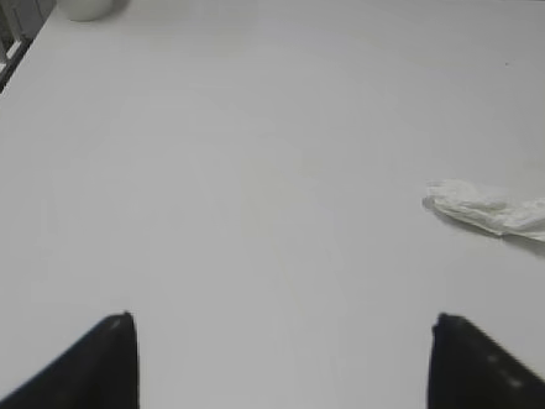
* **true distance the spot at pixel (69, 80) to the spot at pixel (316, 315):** 33.8 centimetres
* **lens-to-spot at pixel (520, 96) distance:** 57.3 centimetres
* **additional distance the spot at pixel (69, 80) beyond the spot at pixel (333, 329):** 17.7 centimetres
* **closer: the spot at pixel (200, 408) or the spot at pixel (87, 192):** the spot at pixel (200, 408)
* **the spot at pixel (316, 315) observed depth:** 40.5 centimetres
